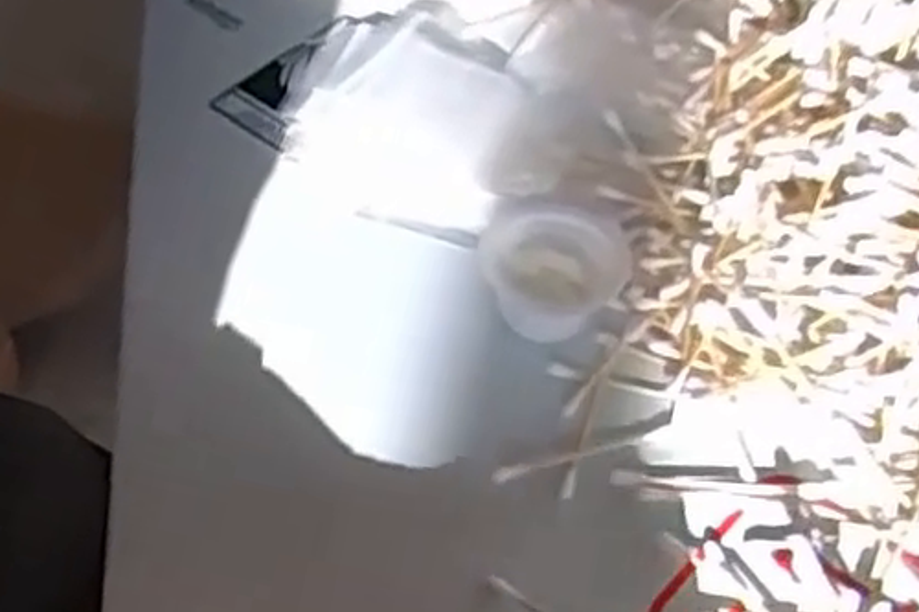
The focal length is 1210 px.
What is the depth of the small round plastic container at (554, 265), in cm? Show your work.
Edges: (480, 264), (631, 264)
Actual size ~ 5.7 cm
Size in pixels = 631 - 480 = 151 px
Depth = focal length * actual size / size in pixels = 1210 * 5.7 / 151 = 45.7 cm
